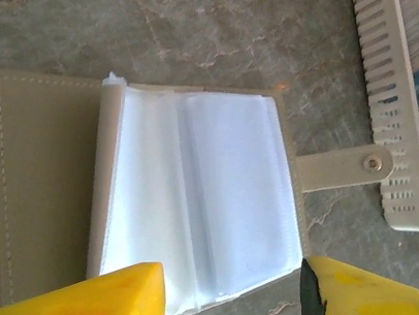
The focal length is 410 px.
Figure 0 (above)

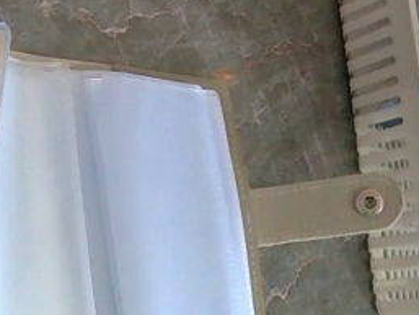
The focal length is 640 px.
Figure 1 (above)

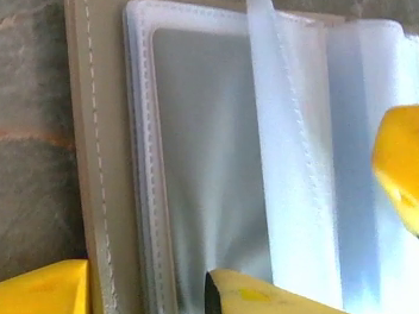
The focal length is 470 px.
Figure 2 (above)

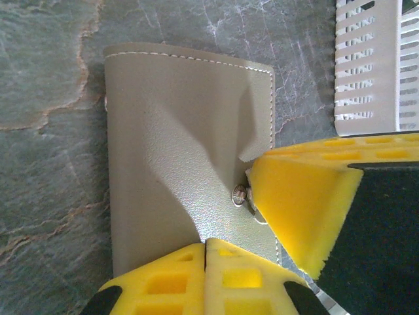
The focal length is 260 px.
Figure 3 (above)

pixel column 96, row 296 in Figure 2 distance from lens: 9 cm.
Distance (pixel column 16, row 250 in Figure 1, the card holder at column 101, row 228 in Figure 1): 3 cm.
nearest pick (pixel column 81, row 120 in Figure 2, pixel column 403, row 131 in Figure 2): Pixel column 81, row 120 in Figure 2.
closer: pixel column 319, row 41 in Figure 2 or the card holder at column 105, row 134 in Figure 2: The card holder at column 105, row 134 in Figure 2.
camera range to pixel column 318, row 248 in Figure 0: 24 cm.
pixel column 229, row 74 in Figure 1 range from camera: 25 cm.
